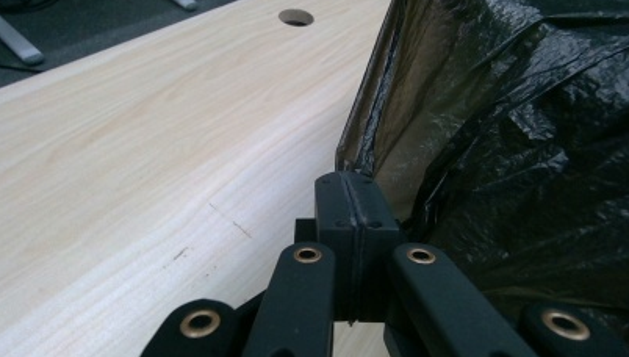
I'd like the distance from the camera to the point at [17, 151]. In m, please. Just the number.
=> 0.277
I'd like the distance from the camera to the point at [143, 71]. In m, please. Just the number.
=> 0.359
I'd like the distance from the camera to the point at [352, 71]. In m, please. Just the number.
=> 0.406
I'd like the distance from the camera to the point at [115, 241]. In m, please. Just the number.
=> 0.240
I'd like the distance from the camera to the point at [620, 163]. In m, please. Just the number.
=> 0.104
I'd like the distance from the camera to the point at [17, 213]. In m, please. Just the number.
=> 0.244
